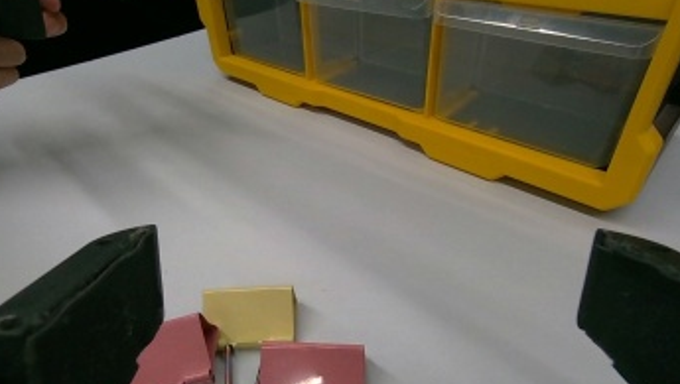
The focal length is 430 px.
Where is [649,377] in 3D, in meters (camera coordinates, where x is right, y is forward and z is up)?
(0.054, 0.074, -0.032)

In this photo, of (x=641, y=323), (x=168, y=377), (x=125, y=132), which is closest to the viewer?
(x=641, y=323)

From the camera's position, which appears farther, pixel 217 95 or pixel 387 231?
pixel 217 95

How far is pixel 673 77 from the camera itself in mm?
216

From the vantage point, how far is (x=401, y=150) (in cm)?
32.2

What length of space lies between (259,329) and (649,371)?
147 mm

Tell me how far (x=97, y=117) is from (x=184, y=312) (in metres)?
0.279

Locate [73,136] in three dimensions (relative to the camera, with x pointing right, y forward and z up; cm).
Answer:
(-23.2, 36.7, 4.8)

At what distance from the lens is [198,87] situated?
44.5 centimetres

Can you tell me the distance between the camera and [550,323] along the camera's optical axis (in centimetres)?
19.3

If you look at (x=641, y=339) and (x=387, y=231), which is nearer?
(x=641, y=339)

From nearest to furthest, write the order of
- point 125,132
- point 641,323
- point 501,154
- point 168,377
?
point 641,323 < point 168,377 < point 501,154 < point 125,132

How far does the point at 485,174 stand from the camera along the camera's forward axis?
284mm

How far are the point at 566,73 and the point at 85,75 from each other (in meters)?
0.497

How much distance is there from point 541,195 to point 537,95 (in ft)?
0.202

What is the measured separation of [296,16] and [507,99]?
0.186 metres

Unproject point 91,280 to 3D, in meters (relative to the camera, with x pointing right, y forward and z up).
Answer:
(-0.039, 0.066, -0.014)

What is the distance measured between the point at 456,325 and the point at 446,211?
8.4 cm

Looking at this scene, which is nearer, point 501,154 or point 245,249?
point 245,249

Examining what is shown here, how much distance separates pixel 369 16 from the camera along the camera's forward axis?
0.307 metres

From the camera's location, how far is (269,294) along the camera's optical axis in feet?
0.627

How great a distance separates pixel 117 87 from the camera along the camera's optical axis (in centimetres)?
45.7

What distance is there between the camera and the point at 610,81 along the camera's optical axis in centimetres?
22.5
